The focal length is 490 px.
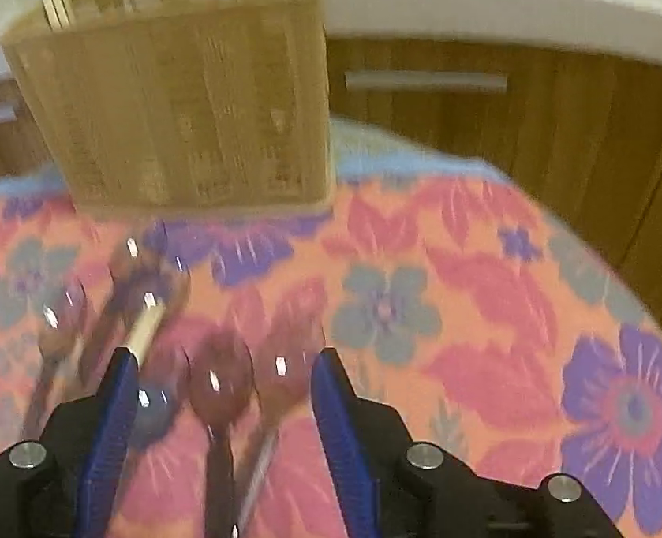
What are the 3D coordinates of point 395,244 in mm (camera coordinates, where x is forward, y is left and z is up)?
(293, -40, 14)

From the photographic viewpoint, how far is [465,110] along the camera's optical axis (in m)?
0.426

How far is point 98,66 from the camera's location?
222 mm

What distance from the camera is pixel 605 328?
0.251 metres

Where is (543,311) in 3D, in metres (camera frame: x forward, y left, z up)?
(0.260, -0.123, -0.025)

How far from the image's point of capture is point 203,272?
283 millimetres

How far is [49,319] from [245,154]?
157 mm

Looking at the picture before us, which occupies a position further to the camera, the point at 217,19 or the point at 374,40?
the point at 374,40

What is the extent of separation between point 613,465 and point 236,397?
196 millimetres

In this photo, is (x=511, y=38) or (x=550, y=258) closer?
(x=550, y=258)

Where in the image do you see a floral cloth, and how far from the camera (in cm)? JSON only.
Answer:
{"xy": [507, 365], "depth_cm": 24.0}

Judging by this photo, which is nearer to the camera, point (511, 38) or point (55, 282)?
point (55, 282)

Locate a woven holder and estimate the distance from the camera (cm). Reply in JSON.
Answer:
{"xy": [182, 88], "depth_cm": 23.6}

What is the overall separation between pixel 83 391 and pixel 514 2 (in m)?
0.406

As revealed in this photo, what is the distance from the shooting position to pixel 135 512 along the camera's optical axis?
190mm

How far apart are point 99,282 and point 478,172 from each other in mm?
267

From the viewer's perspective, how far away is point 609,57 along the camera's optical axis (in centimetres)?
36.7

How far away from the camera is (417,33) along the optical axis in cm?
35.4

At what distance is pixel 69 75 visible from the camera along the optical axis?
0.226 meters
